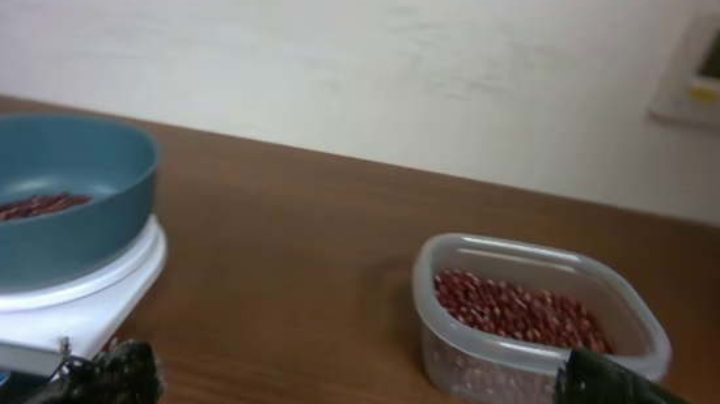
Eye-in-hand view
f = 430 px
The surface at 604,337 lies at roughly 30.4 centimeters from the camera.
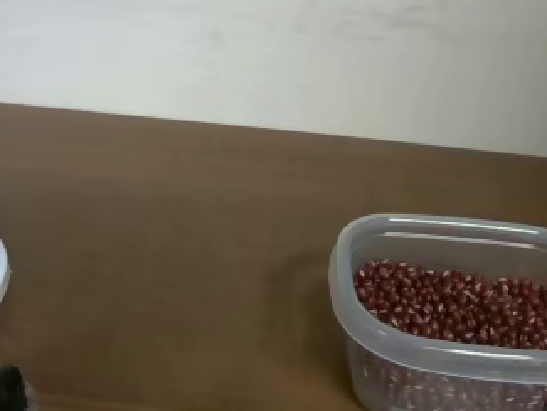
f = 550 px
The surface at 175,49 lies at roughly 58.4 centimeters from the camera.
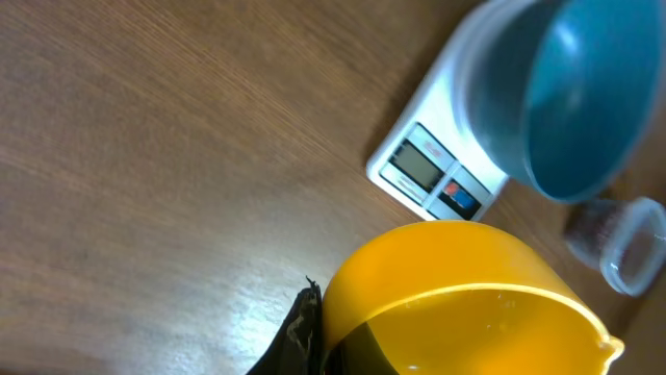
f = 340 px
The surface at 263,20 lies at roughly 22.3 centimeters from the camera.
